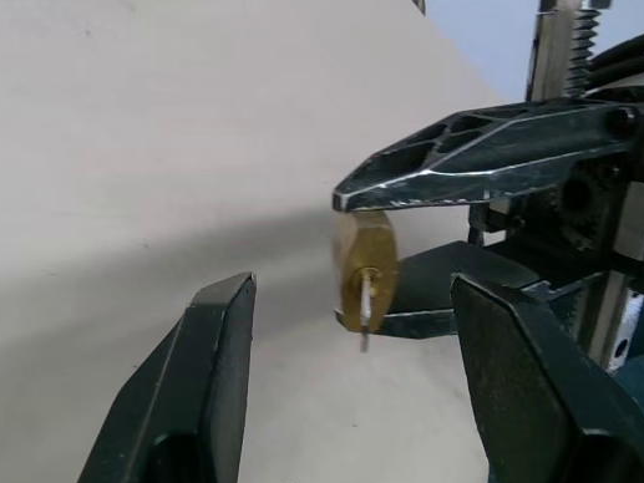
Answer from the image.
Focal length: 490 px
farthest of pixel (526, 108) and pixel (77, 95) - Pixel (77, 95).
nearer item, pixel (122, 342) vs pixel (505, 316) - Pixel (505, 316).
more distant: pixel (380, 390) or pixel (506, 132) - Pixel (380, 390).
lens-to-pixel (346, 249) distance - 9.4 cm.
